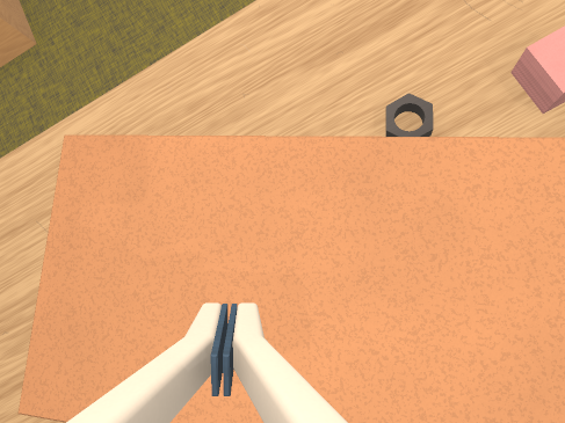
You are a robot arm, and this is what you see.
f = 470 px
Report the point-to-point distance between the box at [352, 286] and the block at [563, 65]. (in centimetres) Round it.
A string stretched from the box at [352, 286] to the block at [563, 65] would measure 16 centimeters.
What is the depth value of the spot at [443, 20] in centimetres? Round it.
The depth of the spot at [443, 20] is 29 centimeters.
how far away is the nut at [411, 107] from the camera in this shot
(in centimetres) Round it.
The depth at the nut at [411, 107] is 28 centimeters.
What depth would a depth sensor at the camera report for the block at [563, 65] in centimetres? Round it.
Along the camera's viewing axis, the block at [563, 65] is 24 centimeters out.
